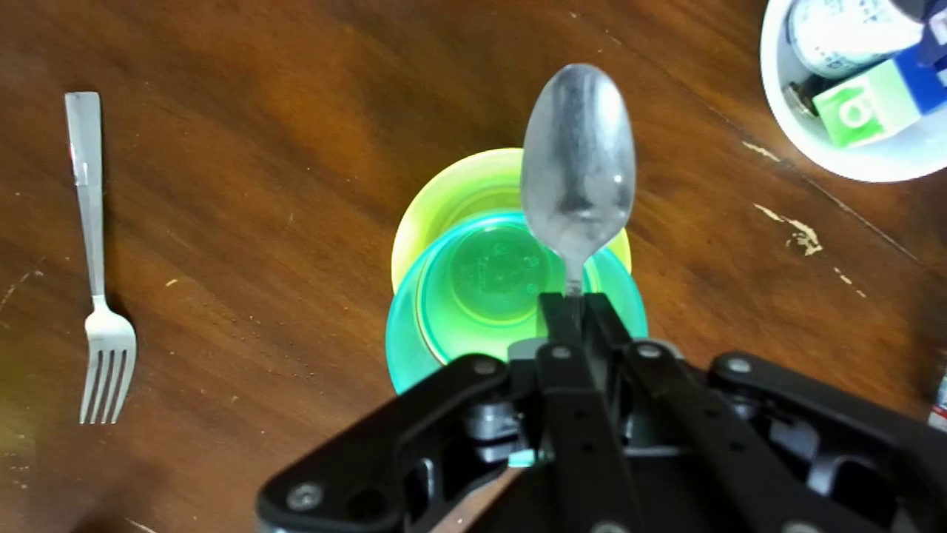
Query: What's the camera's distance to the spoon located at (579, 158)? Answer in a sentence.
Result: The camera sees the spoon located at (579, 158) at a depth of 15.9cm.
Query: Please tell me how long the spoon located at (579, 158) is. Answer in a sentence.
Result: The physical length of the spoon located at (579, 158) comes to roughly 6.9cm.
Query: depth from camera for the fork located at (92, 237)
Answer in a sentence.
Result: Measured from the camera, the fork located at (92, 237) is 31.0cm away.
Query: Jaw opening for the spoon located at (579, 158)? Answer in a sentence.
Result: The spoon located at (579, 158) measures 3.5cm across.
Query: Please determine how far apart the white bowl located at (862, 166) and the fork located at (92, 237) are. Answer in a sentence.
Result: The Euclidean distance from the white bowl located at (862, 166) to the fork located at (92, 237) measures 42.0cm.
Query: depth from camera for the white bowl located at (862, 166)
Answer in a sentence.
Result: The white bowl located at (862, 166) lies at roughly 28.0cm from the camera.
